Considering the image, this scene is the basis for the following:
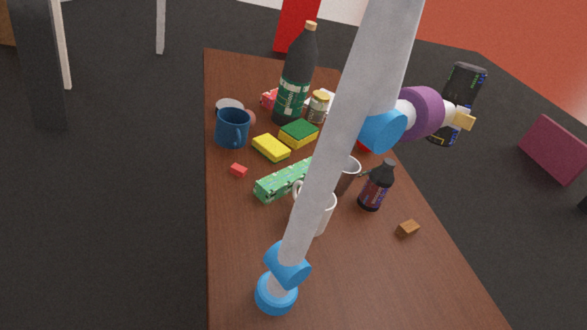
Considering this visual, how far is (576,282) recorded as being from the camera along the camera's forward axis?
2.07 metres

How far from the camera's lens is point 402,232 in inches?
32.54

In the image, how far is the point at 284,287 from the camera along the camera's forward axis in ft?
1.77

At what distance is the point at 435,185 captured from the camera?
2.50 meters

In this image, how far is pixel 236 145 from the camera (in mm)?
891

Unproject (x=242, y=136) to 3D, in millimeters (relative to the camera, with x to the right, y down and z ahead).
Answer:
(-135, -75, 923)

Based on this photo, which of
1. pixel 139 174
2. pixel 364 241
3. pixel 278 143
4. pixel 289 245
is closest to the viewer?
pixel 289 245

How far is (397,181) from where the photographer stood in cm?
101.4

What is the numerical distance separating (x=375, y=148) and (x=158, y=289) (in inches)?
50.61

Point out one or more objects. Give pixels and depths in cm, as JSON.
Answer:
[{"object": "box", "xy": [280, 181], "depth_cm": 82.1}, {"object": "block", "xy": [238, 170], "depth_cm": 84.7}, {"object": "mug", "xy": [232, 131], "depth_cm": 90.0}, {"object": "can", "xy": [460, 94], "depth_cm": 55.4}]

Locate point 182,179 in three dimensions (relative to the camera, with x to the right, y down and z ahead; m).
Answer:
(-0.604, 0.077, 1.908)

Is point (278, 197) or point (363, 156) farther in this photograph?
point (363, 156)

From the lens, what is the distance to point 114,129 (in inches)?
82.23

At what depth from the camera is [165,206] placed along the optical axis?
5.674ft

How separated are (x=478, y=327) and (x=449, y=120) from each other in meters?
0.45

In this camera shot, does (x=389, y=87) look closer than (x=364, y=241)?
Yes

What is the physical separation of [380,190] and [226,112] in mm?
455

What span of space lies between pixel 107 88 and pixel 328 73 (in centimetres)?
168.0
